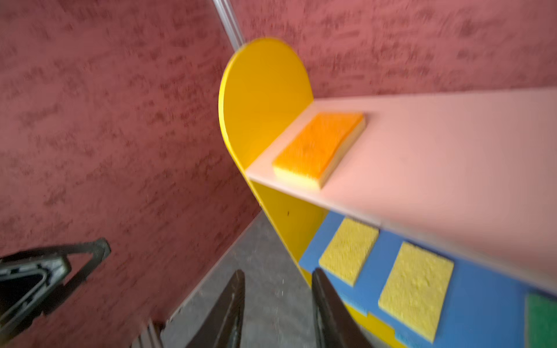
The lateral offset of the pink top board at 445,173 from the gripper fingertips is 150 mm to the right.
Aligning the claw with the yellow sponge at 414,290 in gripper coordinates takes 231 mm to the right and 221 mm down.
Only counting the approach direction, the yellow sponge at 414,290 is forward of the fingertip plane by 137 mm.
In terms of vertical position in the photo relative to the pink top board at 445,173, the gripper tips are further down.
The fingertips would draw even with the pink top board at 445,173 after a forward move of 87 mm.
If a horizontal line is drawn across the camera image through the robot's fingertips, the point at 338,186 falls above it.
